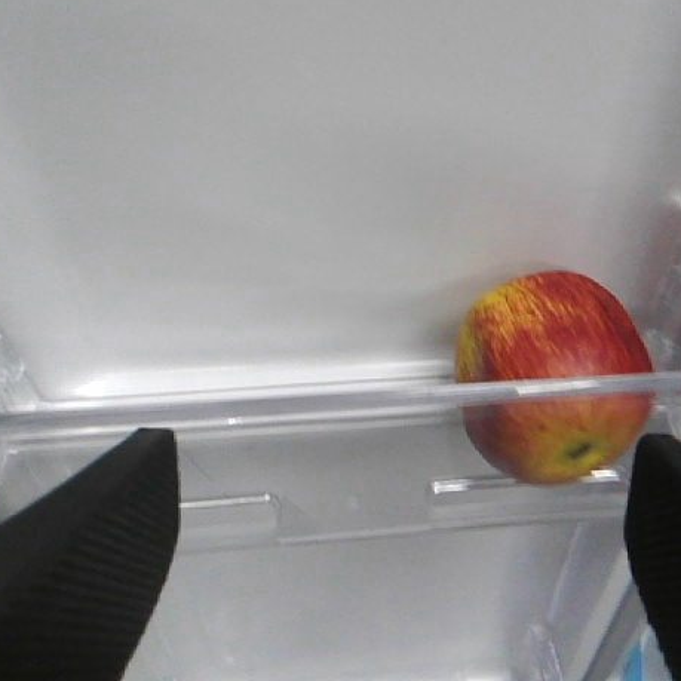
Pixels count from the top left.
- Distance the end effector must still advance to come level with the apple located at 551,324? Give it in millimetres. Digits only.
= 128
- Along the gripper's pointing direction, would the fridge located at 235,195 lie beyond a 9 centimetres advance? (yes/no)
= Yes
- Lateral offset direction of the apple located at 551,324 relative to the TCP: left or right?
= right
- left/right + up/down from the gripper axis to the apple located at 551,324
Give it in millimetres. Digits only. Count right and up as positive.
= 48, -25
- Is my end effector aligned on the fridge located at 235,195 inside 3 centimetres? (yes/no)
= No
